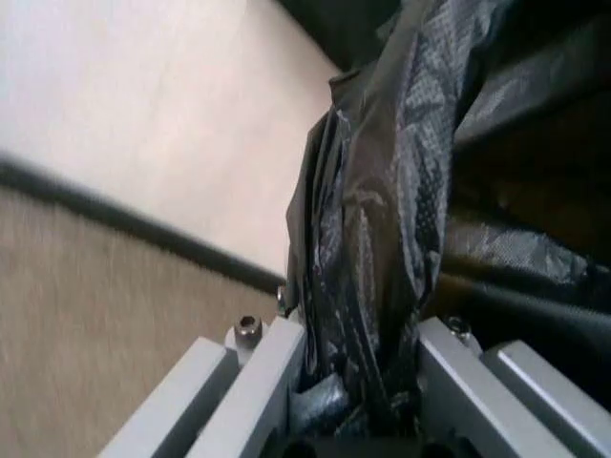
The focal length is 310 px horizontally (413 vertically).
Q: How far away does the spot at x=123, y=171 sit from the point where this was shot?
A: roughly 46.6 cm
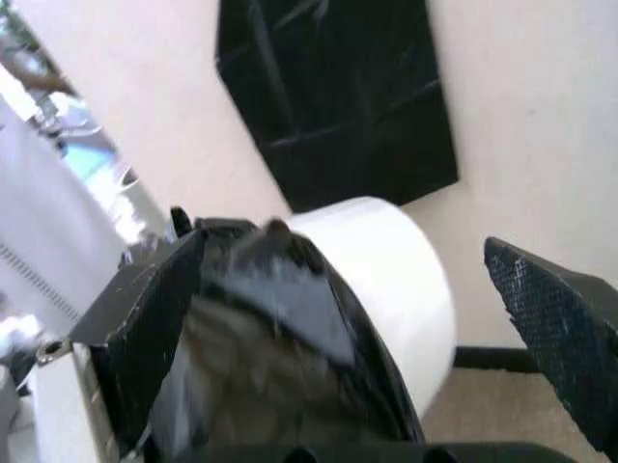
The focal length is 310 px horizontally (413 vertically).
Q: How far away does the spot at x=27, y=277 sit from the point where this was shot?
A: roughly 106.7 cm
